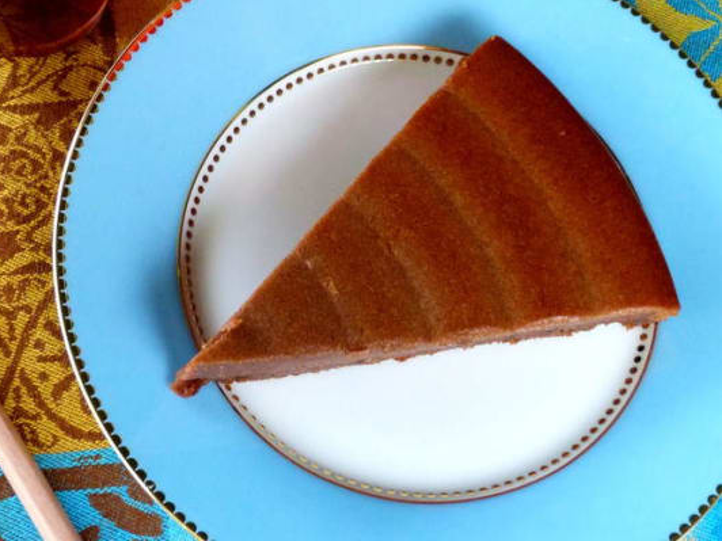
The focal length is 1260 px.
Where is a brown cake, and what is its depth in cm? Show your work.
Location: (458, 242)
Endpoints: (177, 376), (616, 168)
Size in pixels = sqrt((616 - 177)^2 + (376 - 168)^2) = 486 px
Physical size: about 11.6 cm
Distance from the camera = focal length * physical size / size in pixels = 1260 * 11.6 / 486 = 30.1 cm
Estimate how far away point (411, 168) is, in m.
0.305
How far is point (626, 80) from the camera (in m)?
0.320
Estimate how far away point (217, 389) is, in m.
0.308
